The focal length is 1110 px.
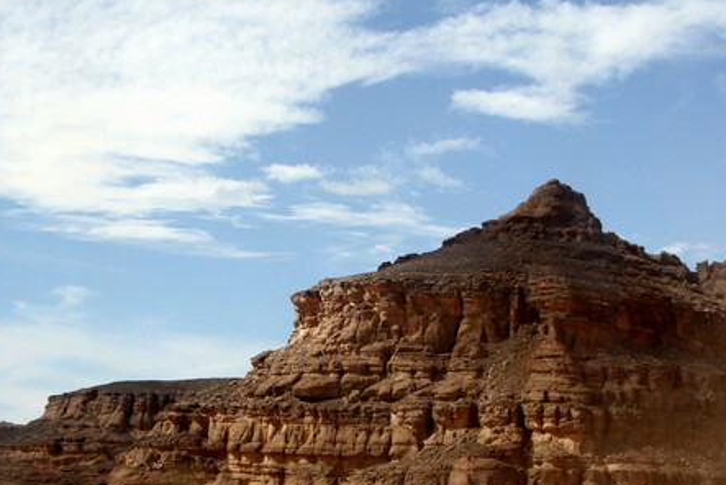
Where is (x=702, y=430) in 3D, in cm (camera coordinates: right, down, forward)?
(2291, 1272, 7571)

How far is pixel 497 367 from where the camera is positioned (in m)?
80.0

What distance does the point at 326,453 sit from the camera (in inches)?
3065

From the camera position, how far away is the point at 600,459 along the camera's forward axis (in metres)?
71.5

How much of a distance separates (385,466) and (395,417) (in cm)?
385

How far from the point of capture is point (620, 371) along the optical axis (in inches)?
2994

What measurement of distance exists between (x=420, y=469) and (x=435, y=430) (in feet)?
15.5

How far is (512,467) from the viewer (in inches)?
2806

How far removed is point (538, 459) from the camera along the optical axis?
71648 millimetres

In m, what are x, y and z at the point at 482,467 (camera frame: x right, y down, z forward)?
(7.52, 14.17, 70.72)

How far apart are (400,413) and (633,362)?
16.5 m

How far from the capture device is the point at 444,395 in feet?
259

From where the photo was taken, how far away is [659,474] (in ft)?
232

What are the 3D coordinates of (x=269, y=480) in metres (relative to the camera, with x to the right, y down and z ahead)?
(-6.53, 16.77, 79.44)

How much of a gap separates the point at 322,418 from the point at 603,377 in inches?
778

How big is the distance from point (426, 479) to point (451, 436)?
424cm

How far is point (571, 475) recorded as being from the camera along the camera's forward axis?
2772 inches

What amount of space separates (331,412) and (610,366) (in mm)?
19591
